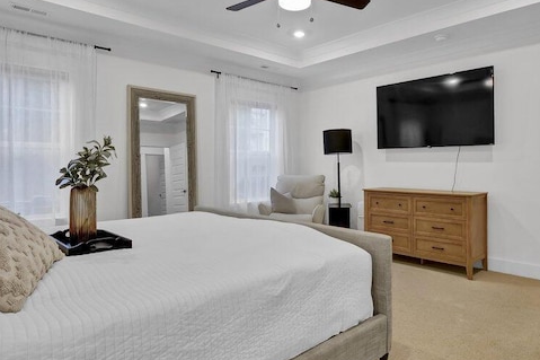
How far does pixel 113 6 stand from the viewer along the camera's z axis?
341cm

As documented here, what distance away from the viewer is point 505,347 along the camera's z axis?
2.15 m

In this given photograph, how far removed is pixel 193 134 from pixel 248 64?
4.04 feet

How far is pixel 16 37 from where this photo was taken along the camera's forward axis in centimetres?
343

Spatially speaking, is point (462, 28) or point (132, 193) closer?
point (462, 28)

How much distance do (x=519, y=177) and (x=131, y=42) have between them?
4368 millimetres

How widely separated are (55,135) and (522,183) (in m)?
4.61

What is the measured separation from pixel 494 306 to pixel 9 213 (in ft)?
10.5

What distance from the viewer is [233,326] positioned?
1257 mm

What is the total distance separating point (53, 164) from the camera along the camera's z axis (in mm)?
3603

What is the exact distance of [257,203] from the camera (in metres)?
5.07

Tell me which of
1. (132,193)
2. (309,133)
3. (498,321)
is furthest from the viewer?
(309,133)

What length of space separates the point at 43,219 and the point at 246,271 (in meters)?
2.92

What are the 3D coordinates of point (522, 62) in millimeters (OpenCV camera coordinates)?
(2573, -1193, 3375)

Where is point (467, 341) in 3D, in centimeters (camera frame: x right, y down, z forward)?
(127, 103, 224)

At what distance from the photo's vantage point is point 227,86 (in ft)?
15.7

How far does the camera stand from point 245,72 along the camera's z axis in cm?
505

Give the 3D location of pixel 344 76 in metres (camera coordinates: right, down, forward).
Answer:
(1.09, -1.52, 5.10)

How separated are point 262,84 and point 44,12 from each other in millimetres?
2652

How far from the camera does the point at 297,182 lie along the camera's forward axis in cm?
499

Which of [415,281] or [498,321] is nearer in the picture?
[498,321]

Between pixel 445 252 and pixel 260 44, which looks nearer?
pixel 445 252

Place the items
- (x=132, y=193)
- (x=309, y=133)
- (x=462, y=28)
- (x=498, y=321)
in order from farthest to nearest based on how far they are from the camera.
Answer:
(x=309, y=133)
(x=132, y=193)
(x=462, y=28)
(x=498, y=321)
